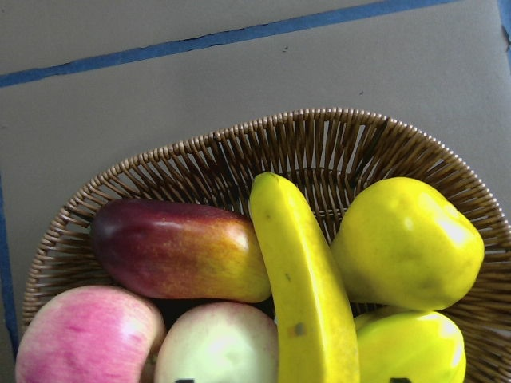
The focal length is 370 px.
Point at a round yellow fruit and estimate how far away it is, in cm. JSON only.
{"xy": [407, 250], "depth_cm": 18.9}
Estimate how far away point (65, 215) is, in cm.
23.9
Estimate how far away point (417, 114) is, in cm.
26.3
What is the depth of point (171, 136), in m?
0.280
